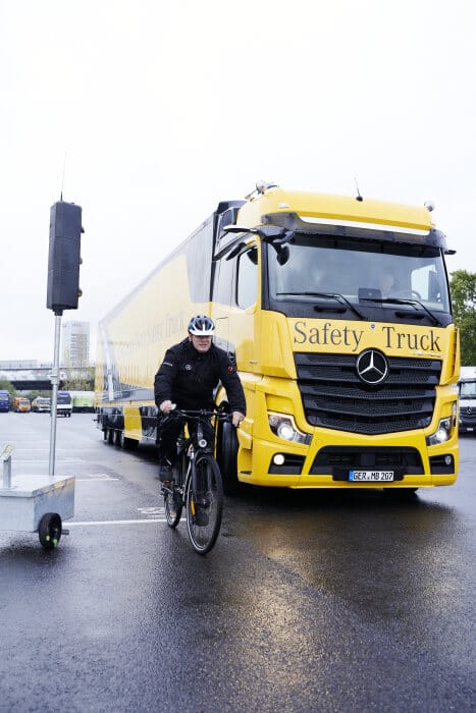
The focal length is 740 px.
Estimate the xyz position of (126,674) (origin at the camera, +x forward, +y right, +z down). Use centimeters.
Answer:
(332, -50, 142)

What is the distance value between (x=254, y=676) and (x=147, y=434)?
11041 mm

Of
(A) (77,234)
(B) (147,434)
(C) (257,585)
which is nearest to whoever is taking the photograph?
(C) (257,585)

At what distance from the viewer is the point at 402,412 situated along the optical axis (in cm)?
814

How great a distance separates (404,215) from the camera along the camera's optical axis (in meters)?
8.93

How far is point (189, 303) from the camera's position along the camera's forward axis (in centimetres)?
1148

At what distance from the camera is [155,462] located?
14781 mm

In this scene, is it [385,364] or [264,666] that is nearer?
[264,666]

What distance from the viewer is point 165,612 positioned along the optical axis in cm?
429

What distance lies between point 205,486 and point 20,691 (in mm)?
2964

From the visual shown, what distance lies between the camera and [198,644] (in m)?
3.73

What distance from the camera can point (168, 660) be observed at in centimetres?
351

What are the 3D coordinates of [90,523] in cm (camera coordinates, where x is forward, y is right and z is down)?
(730, -145, 164)

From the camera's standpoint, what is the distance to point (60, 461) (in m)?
15.1

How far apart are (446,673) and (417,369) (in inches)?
203

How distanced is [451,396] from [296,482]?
2102mm

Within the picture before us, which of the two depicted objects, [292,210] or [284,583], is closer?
[284,583]

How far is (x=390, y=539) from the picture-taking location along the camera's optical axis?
6.57 m

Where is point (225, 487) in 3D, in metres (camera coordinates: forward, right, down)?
(9.64, -0.16, 1.70)

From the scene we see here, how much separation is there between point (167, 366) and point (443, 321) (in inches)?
143

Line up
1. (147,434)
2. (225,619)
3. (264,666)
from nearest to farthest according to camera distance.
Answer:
(264,666) → (225,619) → (147,434)

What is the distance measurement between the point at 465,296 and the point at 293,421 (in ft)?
145

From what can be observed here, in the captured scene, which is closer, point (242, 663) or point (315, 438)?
point (242, 663)
